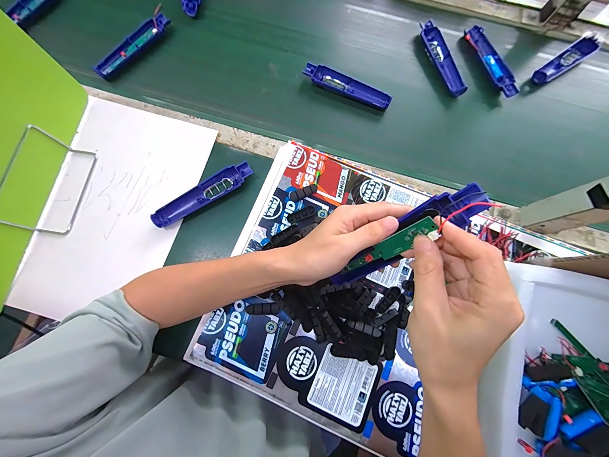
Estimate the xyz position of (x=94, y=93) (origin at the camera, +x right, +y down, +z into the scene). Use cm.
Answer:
(-39.3, -25.2, 47.9)

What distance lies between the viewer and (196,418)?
32.3 centimetres

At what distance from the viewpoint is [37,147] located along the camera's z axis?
16.02 inches

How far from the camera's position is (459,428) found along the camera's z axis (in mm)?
199

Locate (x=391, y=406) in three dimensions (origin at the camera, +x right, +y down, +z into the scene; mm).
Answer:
(121, 248, 357)

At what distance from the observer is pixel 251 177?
0.440m

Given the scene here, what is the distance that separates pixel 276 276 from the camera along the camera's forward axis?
273mm

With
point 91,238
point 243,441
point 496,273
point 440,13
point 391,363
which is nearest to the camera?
point 496,273

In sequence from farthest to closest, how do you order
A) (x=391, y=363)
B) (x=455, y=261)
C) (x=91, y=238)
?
(x=91, y=238), (x=391, y=363), (x=455, y=261)

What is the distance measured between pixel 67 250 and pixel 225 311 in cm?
27.8

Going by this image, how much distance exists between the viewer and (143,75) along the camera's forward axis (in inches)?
19.74

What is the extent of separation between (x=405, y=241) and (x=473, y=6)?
2.088 ft

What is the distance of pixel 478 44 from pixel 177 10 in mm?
608

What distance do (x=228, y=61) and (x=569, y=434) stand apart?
0.771 meters

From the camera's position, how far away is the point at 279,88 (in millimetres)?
496

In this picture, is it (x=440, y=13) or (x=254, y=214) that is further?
(x=440, y=13)

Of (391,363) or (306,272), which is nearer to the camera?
(306,272)

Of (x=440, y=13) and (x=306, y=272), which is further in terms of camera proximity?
(x=440, y=13)

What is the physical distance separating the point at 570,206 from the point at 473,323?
12.12 inches

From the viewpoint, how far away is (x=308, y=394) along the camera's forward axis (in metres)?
0.356

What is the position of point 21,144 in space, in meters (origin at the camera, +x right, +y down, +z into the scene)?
(-0.411, -0.122, 0.372)

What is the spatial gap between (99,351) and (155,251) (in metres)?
0.184

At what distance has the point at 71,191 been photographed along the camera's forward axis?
0.428m
